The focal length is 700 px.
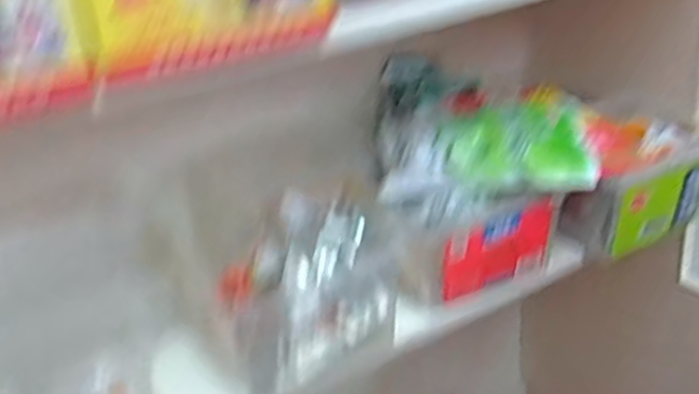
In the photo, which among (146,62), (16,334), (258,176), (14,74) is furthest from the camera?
(258,176)

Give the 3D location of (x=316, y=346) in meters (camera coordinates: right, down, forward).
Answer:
(-0.033, 0.145, 0.676)

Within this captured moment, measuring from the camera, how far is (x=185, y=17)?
1.586 ft

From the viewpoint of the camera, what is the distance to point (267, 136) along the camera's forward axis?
920 mm

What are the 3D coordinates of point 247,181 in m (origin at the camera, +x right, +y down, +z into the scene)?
(-0.136, -0.021, 0.915)

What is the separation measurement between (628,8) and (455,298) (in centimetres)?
76.1

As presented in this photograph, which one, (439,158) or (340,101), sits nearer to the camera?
(439,158)

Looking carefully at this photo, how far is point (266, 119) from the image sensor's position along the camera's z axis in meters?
0.914

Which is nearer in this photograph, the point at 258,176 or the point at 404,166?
the point at 404,166

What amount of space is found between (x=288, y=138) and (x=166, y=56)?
436 millimetres

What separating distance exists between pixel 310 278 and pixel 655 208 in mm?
411

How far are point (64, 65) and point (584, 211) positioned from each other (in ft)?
1.873

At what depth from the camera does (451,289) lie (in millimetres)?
757

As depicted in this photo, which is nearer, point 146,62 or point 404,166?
point 146,62

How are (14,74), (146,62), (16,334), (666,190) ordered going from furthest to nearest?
(666,190) → (16,334) → (146,62) → (14,74)

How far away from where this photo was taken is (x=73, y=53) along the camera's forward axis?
1.459 ft

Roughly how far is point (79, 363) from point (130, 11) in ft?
1.347

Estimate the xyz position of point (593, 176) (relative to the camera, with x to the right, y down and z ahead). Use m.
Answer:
(0.244, -0.021, 0.712)

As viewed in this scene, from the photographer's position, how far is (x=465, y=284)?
0.762 m

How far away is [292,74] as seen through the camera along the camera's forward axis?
917 millimetres

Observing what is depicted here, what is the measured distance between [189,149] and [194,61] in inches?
15.42

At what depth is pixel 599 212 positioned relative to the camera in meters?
0.780

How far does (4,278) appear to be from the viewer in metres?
0.704
